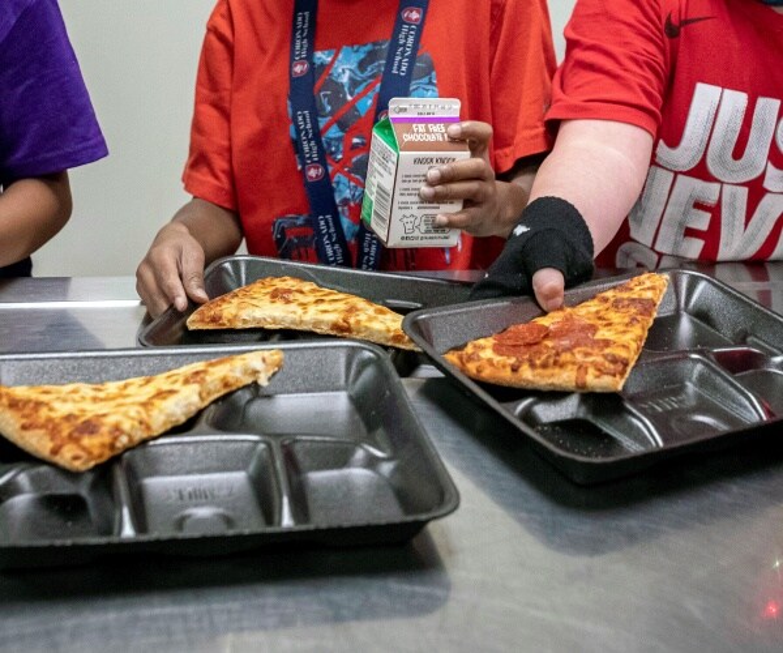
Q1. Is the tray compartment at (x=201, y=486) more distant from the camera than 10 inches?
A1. Yes

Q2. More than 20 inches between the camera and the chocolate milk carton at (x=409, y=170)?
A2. Yes

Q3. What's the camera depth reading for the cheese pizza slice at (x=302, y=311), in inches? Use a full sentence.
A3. The cheese pizza slice at (x=302, y=311) sits 39 inches from the camera.

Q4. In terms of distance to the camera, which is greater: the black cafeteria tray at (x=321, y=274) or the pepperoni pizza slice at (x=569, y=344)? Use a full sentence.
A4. Comparing the black cafeteria tray at (x=321, y=274) with the pepperoni pizza slice at (x=569, y=344), the object at greater depth is the black cafeteria tray.

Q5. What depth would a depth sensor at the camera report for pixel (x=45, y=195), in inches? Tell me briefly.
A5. From the lens, pixel (x=45, y=195) is about 47 inches away.

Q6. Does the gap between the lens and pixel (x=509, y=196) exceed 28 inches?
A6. Yes

